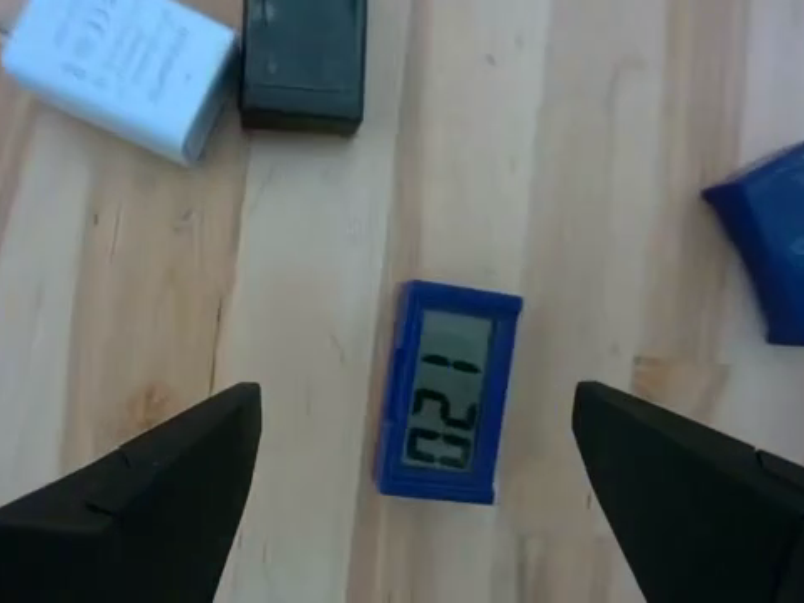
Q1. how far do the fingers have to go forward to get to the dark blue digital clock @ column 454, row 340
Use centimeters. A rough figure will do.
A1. The dark blue digital clock @ column 454, row 340: 4 centimeters.

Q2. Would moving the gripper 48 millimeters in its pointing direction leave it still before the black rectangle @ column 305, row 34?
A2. yep

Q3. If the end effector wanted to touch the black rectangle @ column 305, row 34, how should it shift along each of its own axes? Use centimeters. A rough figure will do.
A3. It's 3 centimeters left, 7 centimeters up and 6 centimeters forward.

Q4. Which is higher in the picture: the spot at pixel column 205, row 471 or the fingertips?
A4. In the picture, the fingertips appear higher than the spot at pixel column 205, row 471.

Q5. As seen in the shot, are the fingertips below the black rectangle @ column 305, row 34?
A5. Yep.

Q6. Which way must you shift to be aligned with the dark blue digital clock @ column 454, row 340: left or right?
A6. Right, no doubt.

